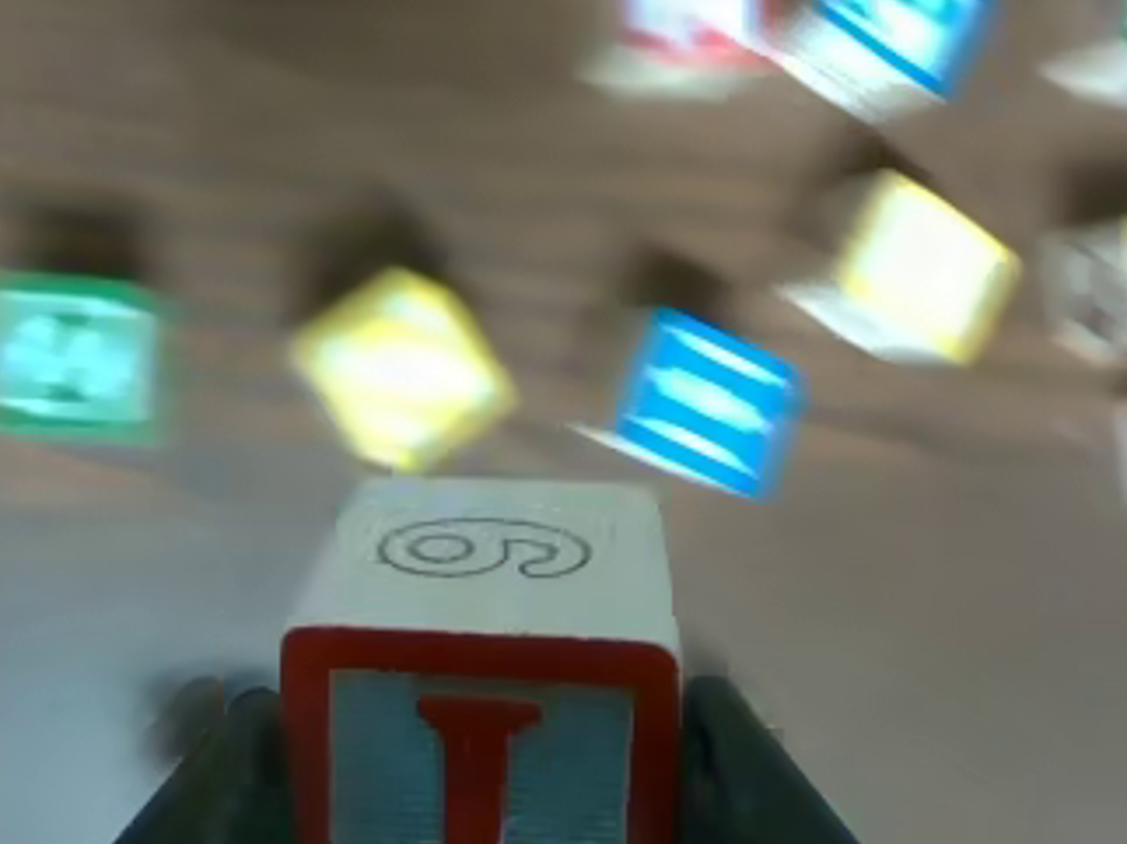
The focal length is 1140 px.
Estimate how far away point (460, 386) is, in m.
0.23
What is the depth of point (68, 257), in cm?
24.5
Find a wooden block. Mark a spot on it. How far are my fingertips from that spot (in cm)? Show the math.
Where the fingertips would meet: at (445, 754), depth ≈ 9.5 cm
Wooden block: at (397, 362), depth ≈ 23.0 cm
Forward = object depth - fingertip depth = 23.0 - 9.5 = 13.5 cm
Right of the fingertips ≈ -1.1 cm
Down from the fingertips ≈ -3.2 cm
Total distance = √(forward² + right² + down²) = √(13.5² + (-1.1)² + (-3.2)²) = 13.9 cm
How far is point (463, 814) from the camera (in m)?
0.09
